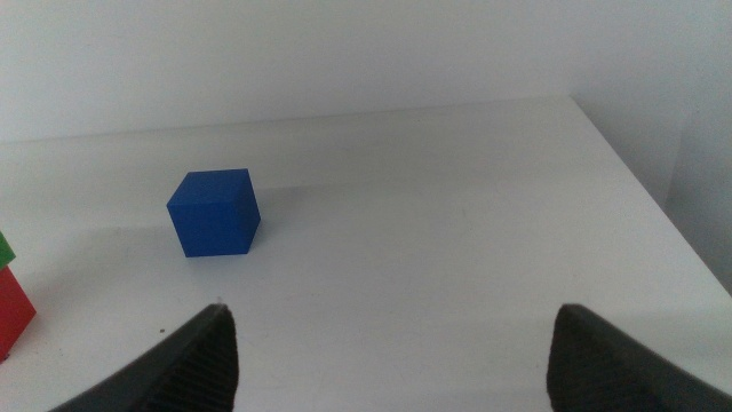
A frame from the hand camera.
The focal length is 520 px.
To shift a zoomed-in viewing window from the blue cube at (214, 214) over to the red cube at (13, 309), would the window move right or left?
Left

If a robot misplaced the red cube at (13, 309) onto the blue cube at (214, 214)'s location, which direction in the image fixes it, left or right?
Left

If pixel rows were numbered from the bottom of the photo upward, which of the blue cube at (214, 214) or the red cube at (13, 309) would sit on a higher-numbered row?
The blue cube

